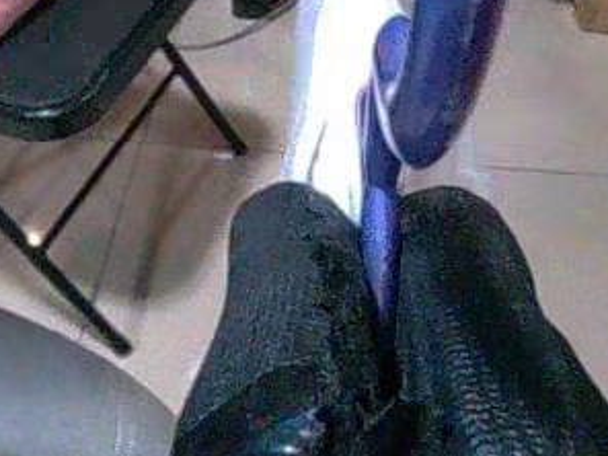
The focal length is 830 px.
Depth estimate for the folding chair at pixel (x=64, y=29), please.
Roughly 0.907 m.
Of the point at (x=99, y=38) and the point at (x=288, y=321), which one is farther from the camera?
The point at (x=99, y=38), it's more distant.
What's the distance to the point at (x=237, y=315) from the camera position?
Close to 0.071 m.
Estimate the camera's range to the point at (x=545, y=333).
Its depth is about 0.069 m.
Looking at this photo, what's the depth of the point at (x=171, y=216)?
About 1.186 m.
Which is the more distant of the point at (x=383, y=339) and the point at (x=21, y=29)?
My answer is the point at (x=21, y=29).
How far off is the point at (x=237, y=315) from the folding chair at pixel (x=64, y=29)?
Looks like 0.904 m.
